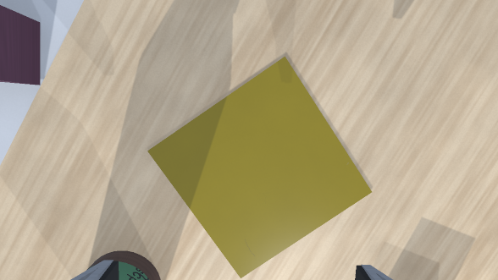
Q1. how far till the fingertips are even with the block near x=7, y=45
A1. 6.8 cm in the pointing direction.

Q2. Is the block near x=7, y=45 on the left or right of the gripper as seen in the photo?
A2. Left, judging by the image.

